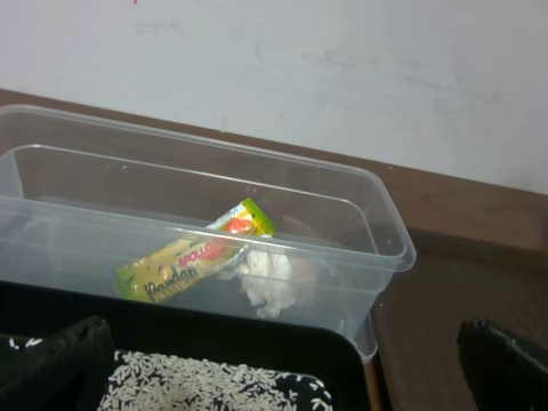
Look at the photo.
In this photo, of point x=352, y=235 and point x=530, y=239, the more distant one is point x=530, y=239.
From where the picture was taken, point x=303, y=70 is about twenty-two inches away.
From the viewpoint of this photo, point x=363, y=21 is twenty inches away.
